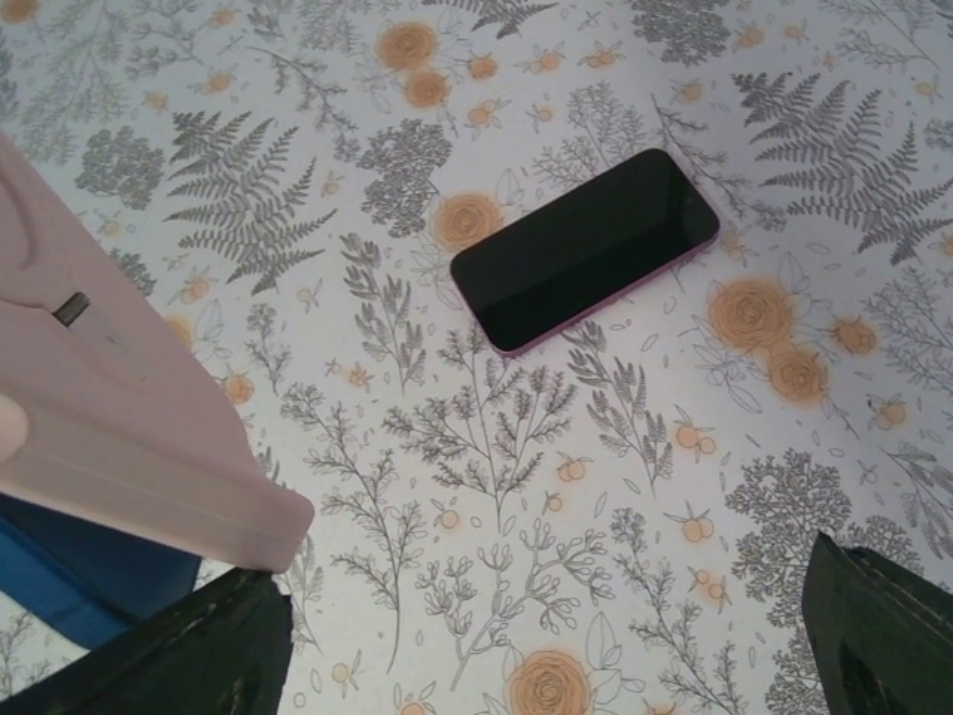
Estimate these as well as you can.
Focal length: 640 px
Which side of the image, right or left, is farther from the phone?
left
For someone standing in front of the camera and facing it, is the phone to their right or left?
left
